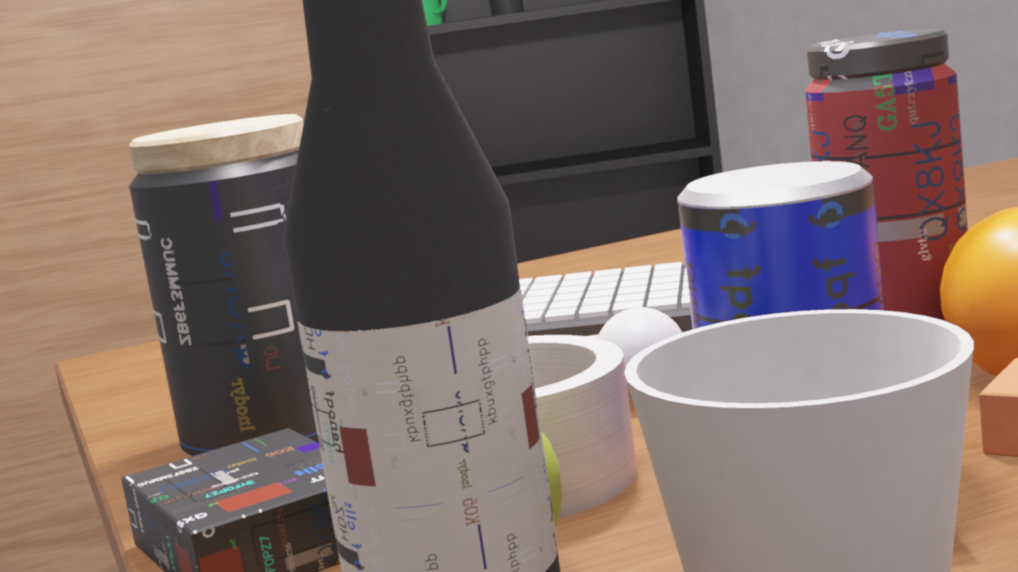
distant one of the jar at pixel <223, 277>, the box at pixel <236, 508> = the jar
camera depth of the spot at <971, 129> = 397.0 centimeters
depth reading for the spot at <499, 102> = 262.5 centimeters
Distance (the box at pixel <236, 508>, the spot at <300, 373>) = 14.3 centimeters
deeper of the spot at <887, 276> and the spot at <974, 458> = the spot at <887, 276>
